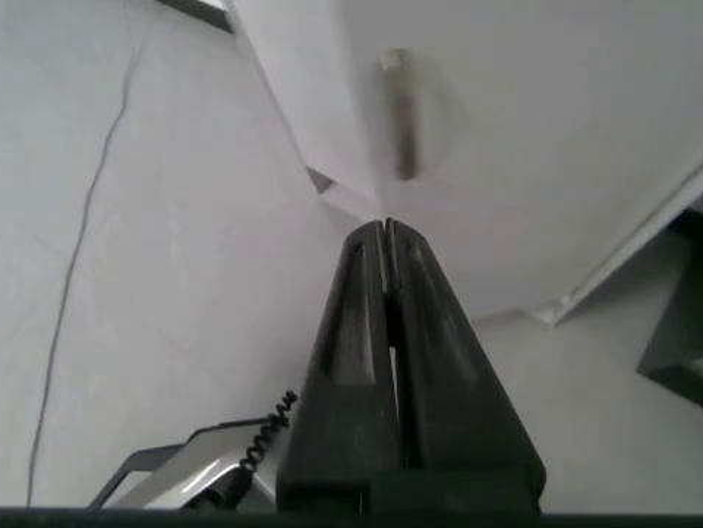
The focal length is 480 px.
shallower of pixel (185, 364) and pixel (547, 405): pixel (547, 405)
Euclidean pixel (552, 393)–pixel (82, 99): 146 cm
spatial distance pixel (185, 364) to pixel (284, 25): 82 cm
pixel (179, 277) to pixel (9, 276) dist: 49 cm
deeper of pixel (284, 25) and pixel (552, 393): pixel (552, 393)
